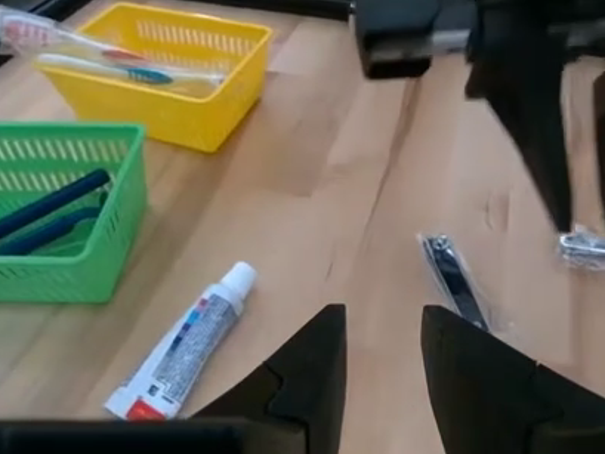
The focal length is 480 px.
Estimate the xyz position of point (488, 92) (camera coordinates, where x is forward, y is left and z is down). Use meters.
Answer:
(0.205, -0.081, -0.059)

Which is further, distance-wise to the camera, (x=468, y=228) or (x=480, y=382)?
(x=468, y=228)

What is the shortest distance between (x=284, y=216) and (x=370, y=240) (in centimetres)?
6.2

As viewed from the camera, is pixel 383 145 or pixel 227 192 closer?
pixel 227 192

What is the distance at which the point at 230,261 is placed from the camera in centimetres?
31.1

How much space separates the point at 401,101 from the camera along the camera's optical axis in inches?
16.53

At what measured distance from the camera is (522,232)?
1.027ft

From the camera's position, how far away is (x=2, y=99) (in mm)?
447

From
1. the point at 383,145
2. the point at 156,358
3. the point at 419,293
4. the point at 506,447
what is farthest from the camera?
the point at 383,145

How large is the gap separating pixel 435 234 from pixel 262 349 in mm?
137

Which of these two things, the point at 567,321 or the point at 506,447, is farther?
the point at 567,321

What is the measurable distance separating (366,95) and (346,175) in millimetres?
108

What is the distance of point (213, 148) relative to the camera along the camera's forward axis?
1.243 feet

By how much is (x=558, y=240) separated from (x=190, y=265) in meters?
0.243

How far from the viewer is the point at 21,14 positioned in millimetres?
371

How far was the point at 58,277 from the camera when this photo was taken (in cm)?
26.0

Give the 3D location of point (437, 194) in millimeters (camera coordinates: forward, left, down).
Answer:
(341, -97, -23)

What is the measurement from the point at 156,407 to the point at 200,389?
0.077 ft

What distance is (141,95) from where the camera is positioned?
14.15 inches

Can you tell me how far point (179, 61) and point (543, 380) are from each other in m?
0.441

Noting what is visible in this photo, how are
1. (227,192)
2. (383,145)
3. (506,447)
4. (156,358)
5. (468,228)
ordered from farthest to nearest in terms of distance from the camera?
(383,145) → (227,192) → (468,228) → (156,358) → (506,447)

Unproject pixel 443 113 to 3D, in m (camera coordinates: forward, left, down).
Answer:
(0.407, -0.121, -0.098)

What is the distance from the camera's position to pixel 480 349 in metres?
0.077
